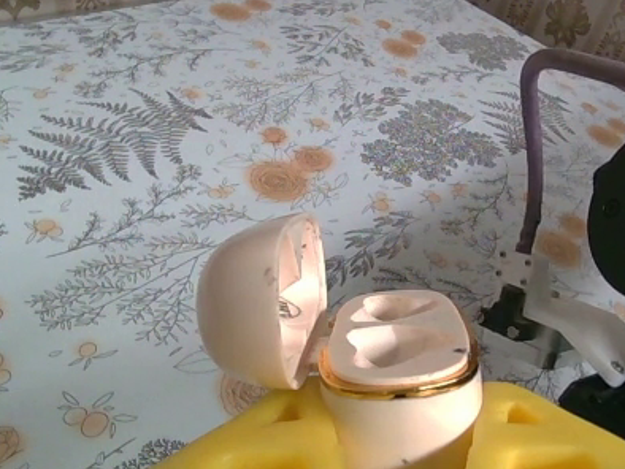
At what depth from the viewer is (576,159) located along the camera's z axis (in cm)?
56.3

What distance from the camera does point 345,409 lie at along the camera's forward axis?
77 mm

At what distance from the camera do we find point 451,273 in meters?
0.423

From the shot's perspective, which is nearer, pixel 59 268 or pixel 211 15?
pixel 59 268

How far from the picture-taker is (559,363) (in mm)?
285

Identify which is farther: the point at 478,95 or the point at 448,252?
the point at 478,95

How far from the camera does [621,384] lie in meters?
0.243

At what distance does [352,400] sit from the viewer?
0.076 metres

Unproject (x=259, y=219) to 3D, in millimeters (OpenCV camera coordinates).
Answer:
(-35, -11, 428)

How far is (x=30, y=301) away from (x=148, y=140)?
158mm

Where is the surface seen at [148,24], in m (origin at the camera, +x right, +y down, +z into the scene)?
(-0.152, -0.197, 0.589)

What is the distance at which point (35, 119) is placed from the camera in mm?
459

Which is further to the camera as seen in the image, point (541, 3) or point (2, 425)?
point (541, 3)

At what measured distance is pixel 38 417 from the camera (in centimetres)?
30.8

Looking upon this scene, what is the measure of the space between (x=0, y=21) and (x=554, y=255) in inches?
20.45

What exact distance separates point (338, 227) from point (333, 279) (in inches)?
1.99

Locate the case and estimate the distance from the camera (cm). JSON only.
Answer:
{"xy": [398, 407], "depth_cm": 7.4}

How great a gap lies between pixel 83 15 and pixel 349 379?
58.5 centimetres
